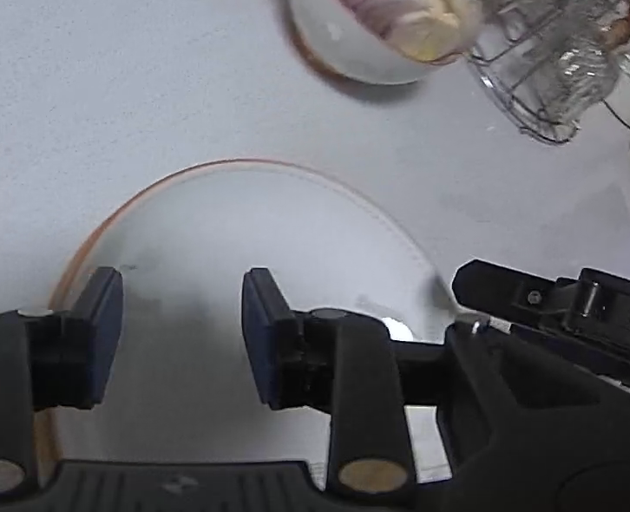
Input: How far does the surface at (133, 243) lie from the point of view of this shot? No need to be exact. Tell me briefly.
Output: About 9 inches.
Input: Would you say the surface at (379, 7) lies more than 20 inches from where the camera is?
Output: Nope
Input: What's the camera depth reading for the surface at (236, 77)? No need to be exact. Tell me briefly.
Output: 13 inches from the camera.
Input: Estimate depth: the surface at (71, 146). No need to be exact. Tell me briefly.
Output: About 11 inches from the camera.
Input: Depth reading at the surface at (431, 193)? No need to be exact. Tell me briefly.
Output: 16 inches from the camera.
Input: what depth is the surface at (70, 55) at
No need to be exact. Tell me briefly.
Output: Maybe 11 inches.
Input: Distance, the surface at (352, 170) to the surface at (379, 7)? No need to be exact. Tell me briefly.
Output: Around 4 inches, point to point.
